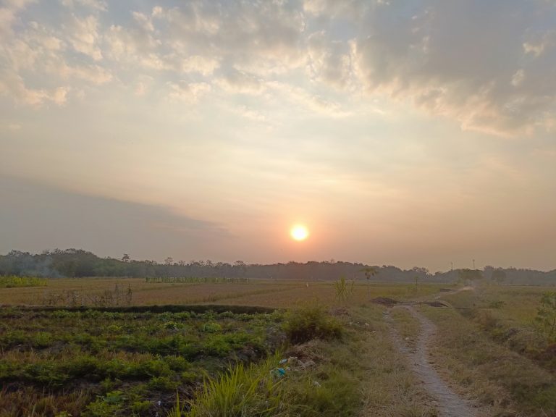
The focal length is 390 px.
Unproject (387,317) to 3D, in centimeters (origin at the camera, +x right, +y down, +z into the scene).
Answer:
(817, 811, 2884)

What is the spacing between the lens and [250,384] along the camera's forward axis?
660cm

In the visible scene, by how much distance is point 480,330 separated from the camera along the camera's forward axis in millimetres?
20734

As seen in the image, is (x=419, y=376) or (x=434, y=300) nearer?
(x=419, y=376)

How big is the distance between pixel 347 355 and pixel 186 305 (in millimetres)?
22553

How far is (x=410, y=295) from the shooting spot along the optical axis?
5703cm

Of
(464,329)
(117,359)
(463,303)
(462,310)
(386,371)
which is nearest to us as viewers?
(117,359)

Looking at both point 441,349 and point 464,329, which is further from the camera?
point 464,329

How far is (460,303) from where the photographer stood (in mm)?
43406

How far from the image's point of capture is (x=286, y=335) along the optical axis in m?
16.3

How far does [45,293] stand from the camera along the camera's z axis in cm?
4662

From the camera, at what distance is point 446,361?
42.7ft

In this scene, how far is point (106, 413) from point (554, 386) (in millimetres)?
9897

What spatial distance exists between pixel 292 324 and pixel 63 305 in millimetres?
26692

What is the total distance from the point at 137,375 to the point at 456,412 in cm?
692

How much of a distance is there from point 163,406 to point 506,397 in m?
7.53

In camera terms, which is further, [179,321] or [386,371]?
[179,321]

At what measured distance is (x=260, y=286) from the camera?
7750cm

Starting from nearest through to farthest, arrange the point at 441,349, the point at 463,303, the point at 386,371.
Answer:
the point at 386,371 → the point at 441,349 → the point at 463,303

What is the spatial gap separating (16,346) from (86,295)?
35225 mm

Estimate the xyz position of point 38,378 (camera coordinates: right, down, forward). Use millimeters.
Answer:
(-4893, 3472, 7922)

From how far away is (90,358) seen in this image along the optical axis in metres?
9.14

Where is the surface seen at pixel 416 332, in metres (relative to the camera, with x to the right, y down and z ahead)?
(7.21, 6.45, 20.14)
